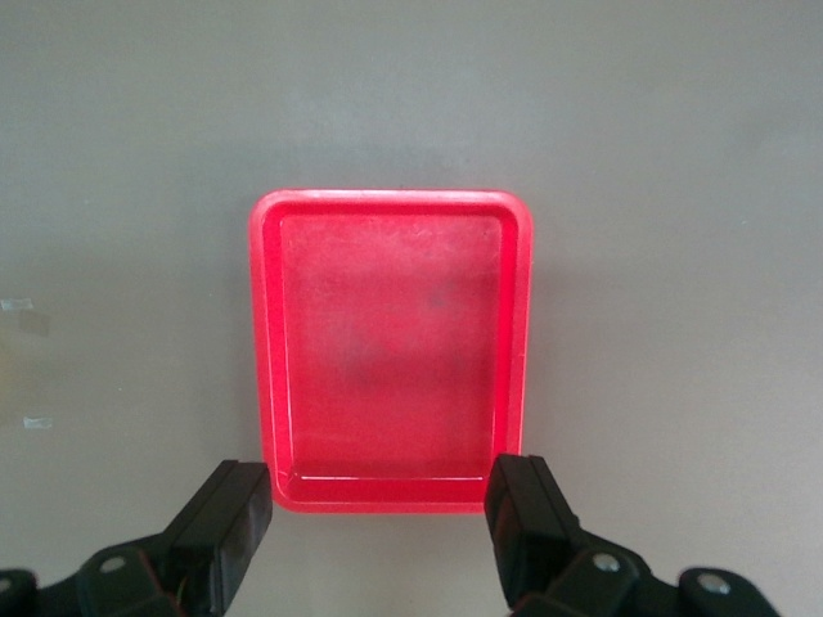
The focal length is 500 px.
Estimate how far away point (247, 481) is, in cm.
16.3
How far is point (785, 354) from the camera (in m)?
0.52
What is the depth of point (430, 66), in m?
0.46
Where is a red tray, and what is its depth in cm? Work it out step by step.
Pixel: (390, 295)
Opposite edges: (390, 190), (390, 510)
Size in the image = 510 − 190 = 320 px
Actual size ≈ 32.8 cm
Distance = focal length × actual size / size in the image = 500 × 32.8 / 320 = 51.2 cm
